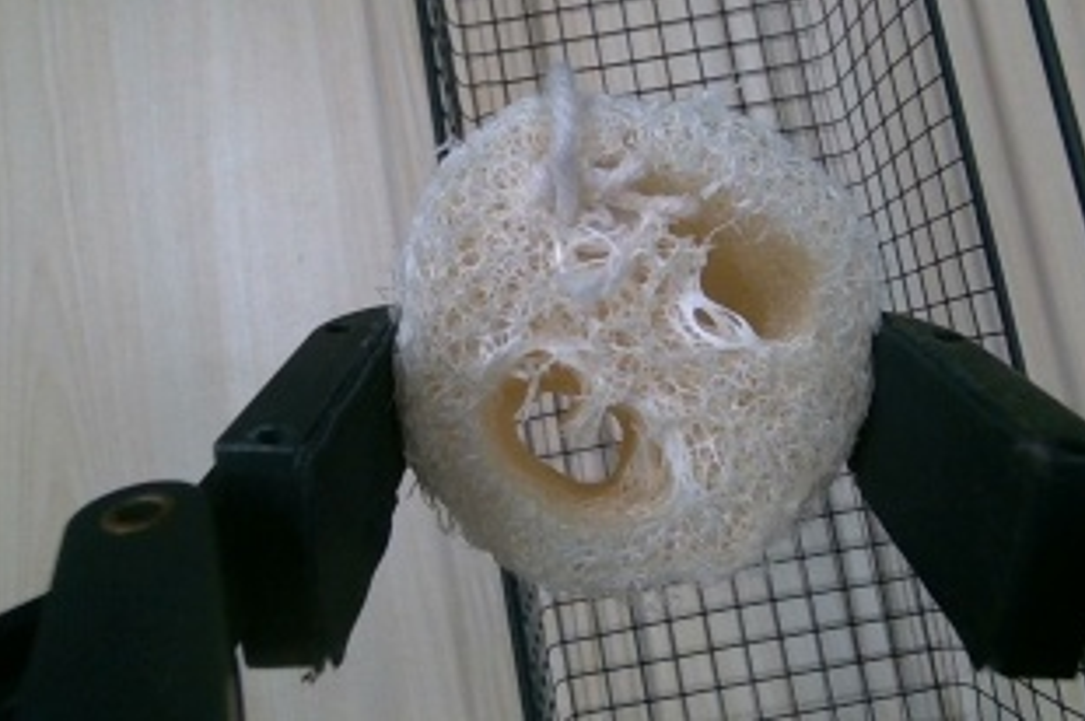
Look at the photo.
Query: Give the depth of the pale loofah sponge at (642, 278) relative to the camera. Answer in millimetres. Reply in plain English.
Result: The pale loofah sponge at (642, 278) lies at roughly 85 millimetres from the camera.
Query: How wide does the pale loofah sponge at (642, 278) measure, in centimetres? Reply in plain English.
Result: In reality, the pale loofah sponge at (642, 278) is 5.5 centimetres wide.
